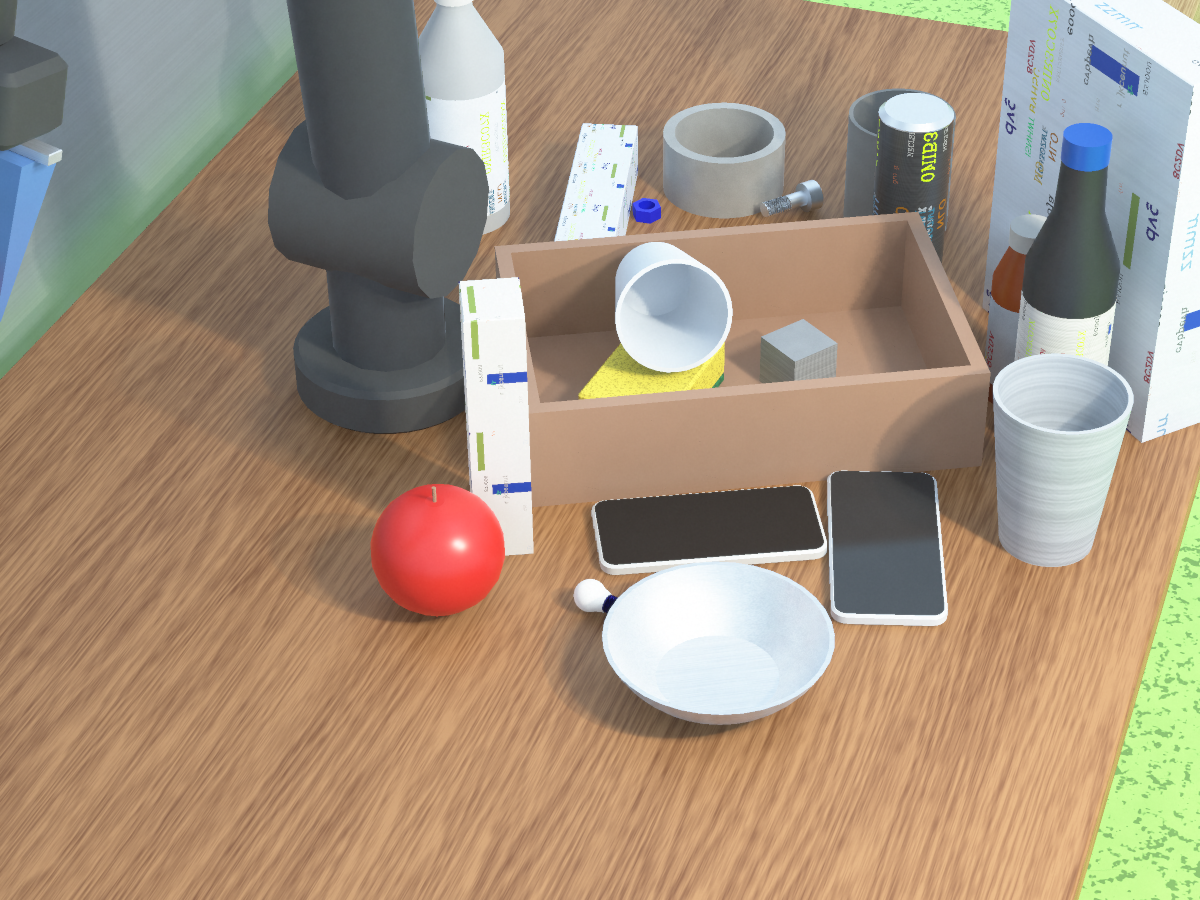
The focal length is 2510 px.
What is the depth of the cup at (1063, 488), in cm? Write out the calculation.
Physical size ≈ 13.2 cm
Endpoints: (1063, 354), (1063, 565)
Apparent size = 565 − 354 = 211 px
Distance from the camera = focal length × physical size / apparent size = 2510 × 13.2 / 211 = 157.0 cm
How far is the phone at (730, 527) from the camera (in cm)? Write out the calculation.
Physical size ≈ 14.3 cm
Endpoints: (595, 538), (820, 521)
Apparent size = √((820 − 595)² + (538 − 521)²) = 226 px
Distance from the camera = focal length × physical size / apparent size = 2510 × 14.3 / 226 = 158.8 cm
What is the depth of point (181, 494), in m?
1.643
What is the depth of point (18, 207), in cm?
119.7
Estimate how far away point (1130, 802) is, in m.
2.265
